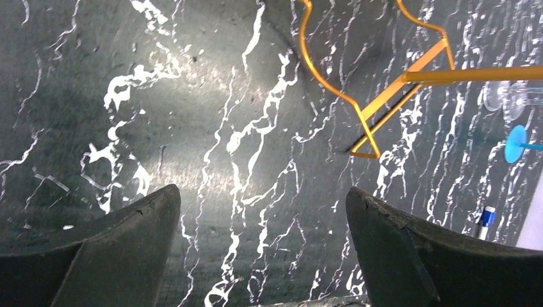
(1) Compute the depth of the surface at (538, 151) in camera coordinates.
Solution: 23.3 inches
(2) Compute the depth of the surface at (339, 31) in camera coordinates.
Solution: 11.6 inches
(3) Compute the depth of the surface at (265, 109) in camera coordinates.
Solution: 10.8 inches
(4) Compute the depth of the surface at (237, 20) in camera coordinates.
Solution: 9.6 inches
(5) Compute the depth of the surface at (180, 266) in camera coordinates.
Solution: 10.6 inches
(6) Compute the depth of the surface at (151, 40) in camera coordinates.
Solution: 8.5 inches
